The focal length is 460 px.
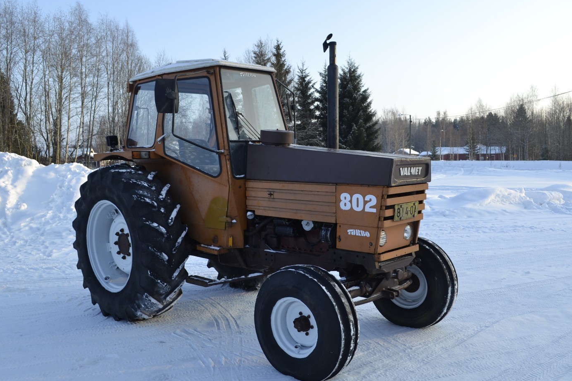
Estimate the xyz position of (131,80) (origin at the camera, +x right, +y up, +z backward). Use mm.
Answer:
(-1752, 1249, -5193)

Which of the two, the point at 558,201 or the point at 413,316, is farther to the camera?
the point at 558,201

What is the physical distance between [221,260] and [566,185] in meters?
14.2

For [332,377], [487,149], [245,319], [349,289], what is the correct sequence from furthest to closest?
[487,149], [245,319], [349,289], [332,377]

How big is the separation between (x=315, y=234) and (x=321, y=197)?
43 cm

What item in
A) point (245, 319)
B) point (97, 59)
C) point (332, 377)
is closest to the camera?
point (332, 377)

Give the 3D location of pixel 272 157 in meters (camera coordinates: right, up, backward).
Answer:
(-0.12, 0.30, -4.10)

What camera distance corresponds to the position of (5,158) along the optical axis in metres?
10.1

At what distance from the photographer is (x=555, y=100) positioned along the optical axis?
66196mm

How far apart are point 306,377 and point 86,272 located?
113 inches

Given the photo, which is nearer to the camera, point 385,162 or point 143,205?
point 385,162

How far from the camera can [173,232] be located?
4.30 m

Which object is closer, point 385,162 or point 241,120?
point 385,162

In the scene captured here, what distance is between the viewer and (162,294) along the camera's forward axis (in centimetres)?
429

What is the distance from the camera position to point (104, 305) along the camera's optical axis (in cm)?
471

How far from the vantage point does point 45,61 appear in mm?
27977

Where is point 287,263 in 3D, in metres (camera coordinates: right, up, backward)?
(0.01, -0.67, -4.19)

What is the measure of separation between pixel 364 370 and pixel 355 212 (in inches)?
48.7

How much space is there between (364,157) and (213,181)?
4.94 ft

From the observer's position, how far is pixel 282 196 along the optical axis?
4.06m

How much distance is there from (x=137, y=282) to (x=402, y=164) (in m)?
2.68

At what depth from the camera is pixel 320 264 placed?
13.1 ft

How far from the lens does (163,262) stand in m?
4.22
